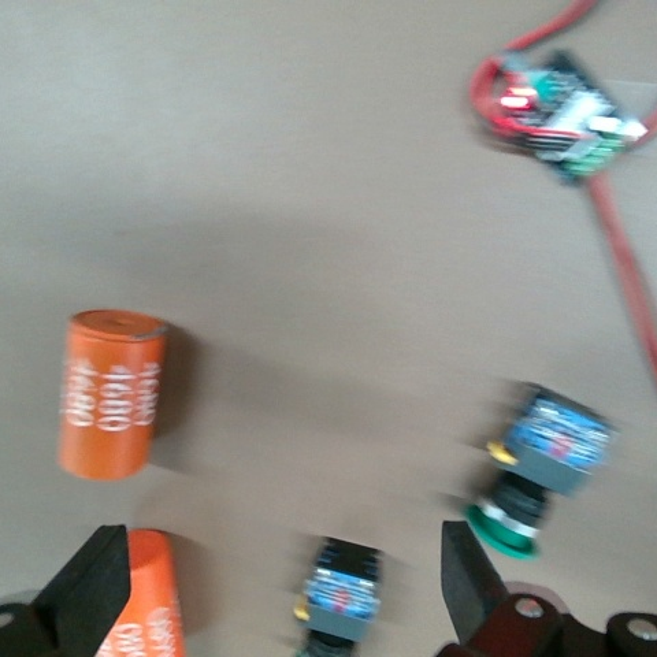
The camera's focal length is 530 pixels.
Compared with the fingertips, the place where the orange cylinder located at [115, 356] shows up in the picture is higher.
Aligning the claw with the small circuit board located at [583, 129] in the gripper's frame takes 121 mm right and 143 mm up.
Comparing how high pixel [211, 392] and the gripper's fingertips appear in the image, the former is higher.
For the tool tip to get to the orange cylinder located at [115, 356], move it 90 mm left, 43 mm up and 96 mm forward.
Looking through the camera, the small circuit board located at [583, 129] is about 223 mm away.
